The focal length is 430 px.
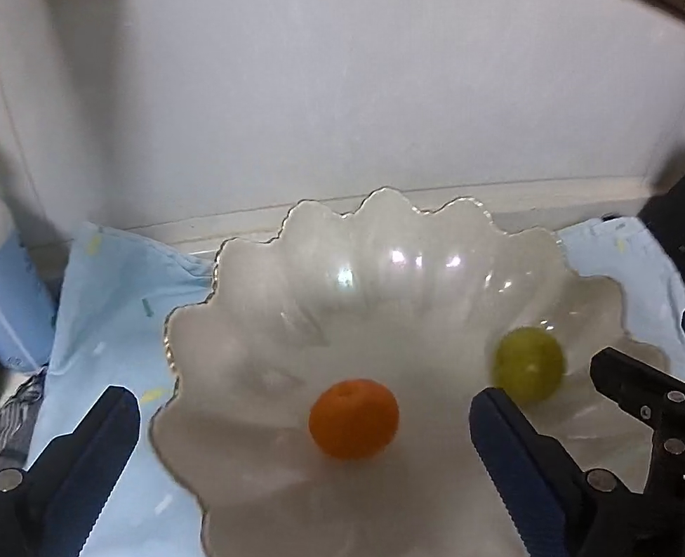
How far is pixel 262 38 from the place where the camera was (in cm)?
21.7

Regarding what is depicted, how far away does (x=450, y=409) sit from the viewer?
255 mm

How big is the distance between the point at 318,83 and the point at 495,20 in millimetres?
134

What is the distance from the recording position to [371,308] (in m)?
0.30

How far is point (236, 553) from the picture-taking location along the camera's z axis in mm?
141

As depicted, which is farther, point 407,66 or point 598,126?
point 598,126

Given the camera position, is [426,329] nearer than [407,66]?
No

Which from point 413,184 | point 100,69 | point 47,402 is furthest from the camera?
point 413,184

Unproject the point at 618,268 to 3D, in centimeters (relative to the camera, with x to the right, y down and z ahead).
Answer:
(26.5, -0.8, 35.2)

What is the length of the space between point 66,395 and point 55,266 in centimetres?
9.5

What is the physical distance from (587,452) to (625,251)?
0.751 feet

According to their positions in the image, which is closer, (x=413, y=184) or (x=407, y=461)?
(x=407, y=461)

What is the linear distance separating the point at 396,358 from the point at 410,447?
0.06 m

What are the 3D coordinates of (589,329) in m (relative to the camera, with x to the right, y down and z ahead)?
(0.168, 0.034, 0.257)

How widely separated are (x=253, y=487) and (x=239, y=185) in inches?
7.56

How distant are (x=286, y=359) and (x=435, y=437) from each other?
0.10m

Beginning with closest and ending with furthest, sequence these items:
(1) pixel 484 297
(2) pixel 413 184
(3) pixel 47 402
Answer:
(3) pixel 47 402
(1) pixel 484 297
(2) pixel 413 184

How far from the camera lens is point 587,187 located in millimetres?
388

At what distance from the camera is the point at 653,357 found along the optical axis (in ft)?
0.70

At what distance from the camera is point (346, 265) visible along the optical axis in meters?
0.30

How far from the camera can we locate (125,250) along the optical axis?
0.26 meters

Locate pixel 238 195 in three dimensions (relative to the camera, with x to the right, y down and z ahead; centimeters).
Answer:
(-7.2, -5.7, 28.9)

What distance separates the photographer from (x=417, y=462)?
22.9cm
